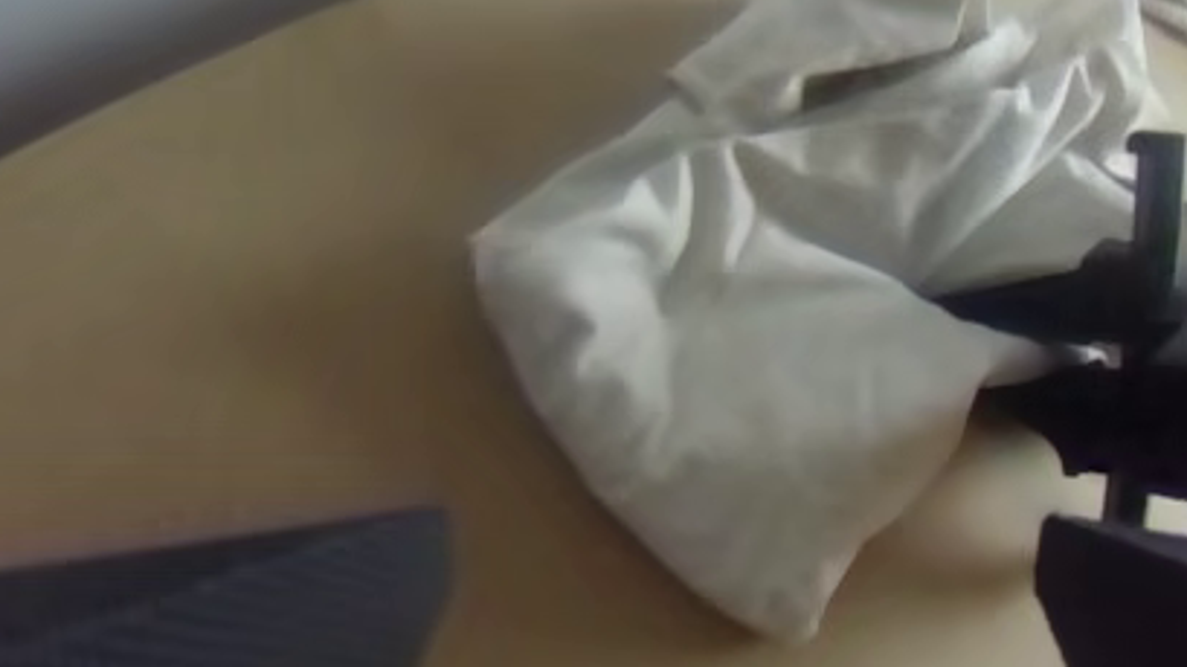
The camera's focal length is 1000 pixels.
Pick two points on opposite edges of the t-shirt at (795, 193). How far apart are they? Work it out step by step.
Real size ≈ 17.7 cm
Edge pixels: (672, 87), (1011, 378)
Size in the image = √((1011 − 672)² + (378 − 87)²) = 447 px
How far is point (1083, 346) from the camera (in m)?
0.36
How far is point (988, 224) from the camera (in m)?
0.38
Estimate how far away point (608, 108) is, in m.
0.41
